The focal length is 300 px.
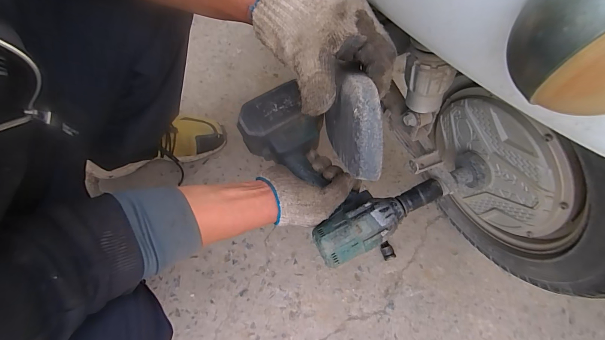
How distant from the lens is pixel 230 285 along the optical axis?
577 mm

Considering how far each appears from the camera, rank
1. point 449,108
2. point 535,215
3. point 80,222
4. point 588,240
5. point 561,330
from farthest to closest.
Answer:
1. point 561,330
2. point 449,108
3. point 535,215
4. point 588,240
5. point 80,222

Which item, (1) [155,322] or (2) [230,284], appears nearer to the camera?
(1) [155,322]

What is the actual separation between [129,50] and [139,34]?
0.077 ft

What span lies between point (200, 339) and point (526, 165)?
0.576m

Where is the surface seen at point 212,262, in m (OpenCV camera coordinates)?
(-0.177, 0.181, 0.596)

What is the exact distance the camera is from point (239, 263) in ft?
1.934

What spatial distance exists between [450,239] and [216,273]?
18.35 inches

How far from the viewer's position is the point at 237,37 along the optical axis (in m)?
0.785

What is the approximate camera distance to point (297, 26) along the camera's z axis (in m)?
0.237

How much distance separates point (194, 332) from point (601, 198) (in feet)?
2.005

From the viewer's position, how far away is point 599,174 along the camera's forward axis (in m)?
0.280

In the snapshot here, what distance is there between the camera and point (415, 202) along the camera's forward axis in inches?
15.75

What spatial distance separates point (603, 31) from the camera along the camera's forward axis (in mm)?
110

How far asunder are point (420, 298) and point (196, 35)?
0.819m

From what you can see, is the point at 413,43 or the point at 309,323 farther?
the point at 309,323

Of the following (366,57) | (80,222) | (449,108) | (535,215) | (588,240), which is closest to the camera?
(366,57)

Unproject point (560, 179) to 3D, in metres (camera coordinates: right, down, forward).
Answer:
(0.284, 0.010, 0.329)

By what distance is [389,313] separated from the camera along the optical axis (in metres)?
0.553

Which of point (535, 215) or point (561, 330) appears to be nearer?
point (535, 215)

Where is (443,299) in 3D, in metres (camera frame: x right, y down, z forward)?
(0.263, 0.242, 0.563)

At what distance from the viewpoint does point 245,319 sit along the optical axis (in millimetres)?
556

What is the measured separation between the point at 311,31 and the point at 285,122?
0.184 meters
